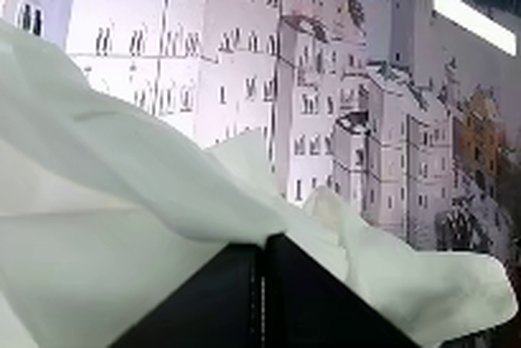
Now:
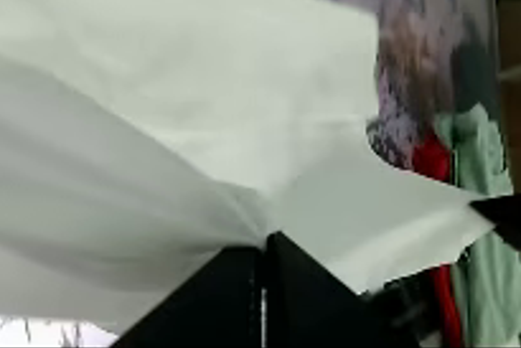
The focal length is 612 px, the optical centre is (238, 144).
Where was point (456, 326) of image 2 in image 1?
out of view
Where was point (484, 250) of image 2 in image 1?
out of view
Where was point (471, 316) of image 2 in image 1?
out of view
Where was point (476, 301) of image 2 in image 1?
out of view
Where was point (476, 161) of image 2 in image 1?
out of view
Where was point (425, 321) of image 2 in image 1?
out of view
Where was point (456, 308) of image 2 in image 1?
out of view
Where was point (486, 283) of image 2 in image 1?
out of view
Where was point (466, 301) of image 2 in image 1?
out of view
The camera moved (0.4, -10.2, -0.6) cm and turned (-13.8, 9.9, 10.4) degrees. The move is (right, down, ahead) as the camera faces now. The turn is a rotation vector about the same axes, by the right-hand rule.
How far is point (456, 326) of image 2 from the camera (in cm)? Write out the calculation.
In image 1: out of view, so can't triangulate
Estimated depth ≈ 75.7 cm
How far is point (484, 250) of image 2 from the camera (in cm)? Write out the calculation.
In image 1: out of view, so can't triangulate
Estimated depth ≈ 76.1 cm
